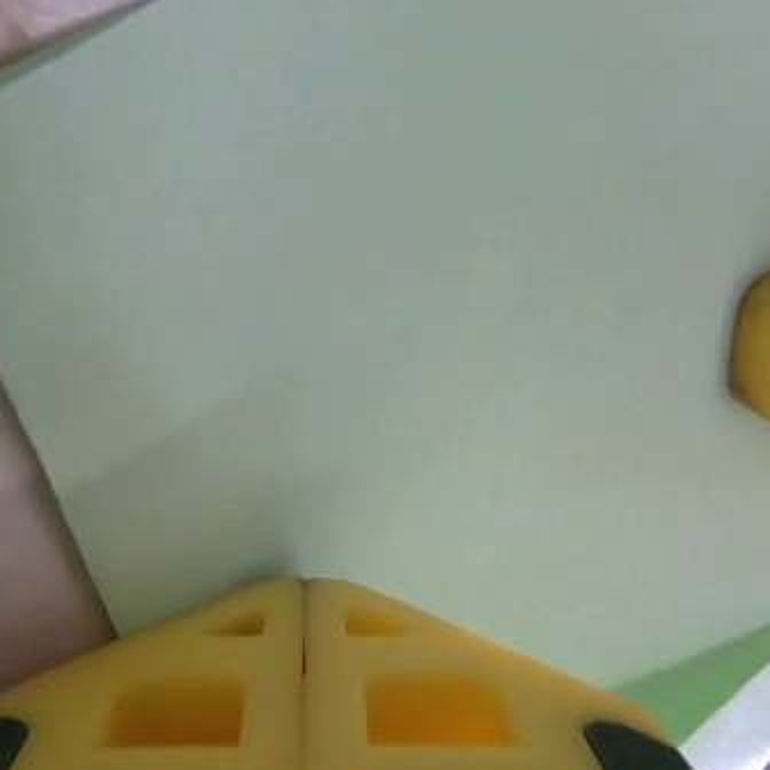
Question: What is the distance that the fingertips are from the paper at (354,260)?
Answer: 4.0 centimetres

